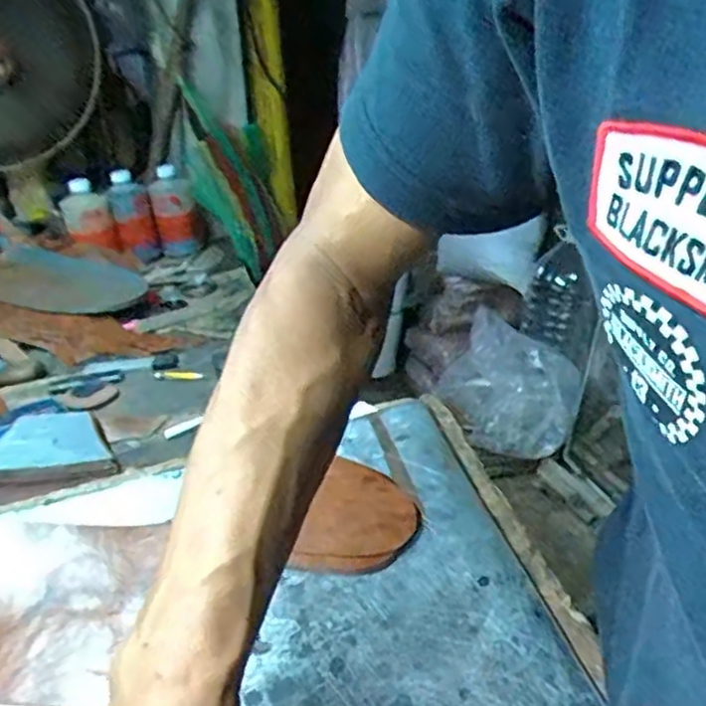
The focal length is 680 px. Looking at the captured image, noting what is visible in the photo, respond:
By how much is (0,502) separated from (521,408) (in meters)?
1.397

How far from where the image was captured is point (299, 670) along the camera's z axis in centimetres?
40.8

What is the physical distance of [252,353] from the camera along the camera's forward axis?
342 mm

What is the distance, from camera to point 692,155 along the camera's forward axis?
18.9cm

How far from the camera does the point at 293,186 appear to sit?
141.7 cm

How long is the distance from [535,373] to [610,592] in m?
1.466

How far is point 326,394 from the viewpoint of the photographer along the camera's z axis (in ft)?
1.116

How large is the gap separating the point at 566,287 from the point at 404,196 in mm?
1604

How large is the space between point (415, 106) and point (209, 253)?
0.926 meters

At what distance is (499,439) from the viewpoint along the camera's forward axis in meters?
1.747

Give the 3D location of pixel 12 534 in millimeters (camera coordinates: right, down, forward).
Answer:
(-260, 139, 518)

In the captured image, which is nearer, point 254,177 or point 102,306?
point 102,306

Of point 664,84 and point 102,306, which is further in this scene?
point 102,306

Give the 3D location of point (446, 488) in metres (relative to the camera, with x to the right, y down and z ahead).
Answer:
(0.072, 0.104, 0.520)

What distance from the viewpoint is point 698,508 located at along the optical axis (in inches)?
9.54

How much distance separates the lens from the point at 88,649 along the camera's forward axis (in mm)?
435

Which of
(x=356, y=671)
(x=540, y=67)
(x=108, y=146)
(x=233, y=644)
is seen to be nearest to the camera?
(x=540, y=67)

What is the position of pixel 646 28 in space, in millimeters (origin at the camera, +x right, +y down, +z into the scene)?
(84, -93, 195)

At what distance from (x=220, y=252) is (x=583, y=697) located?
3.104 feet

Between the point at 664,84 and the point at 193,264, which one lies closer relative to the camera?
the point at 664,84

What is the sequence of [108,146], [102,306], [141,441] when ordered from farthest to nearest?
[108,146] → [102,306] → [141,441]

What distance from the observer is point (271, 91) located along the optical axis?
1.312m

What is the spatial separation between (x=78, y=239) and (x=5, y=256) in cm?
11.5
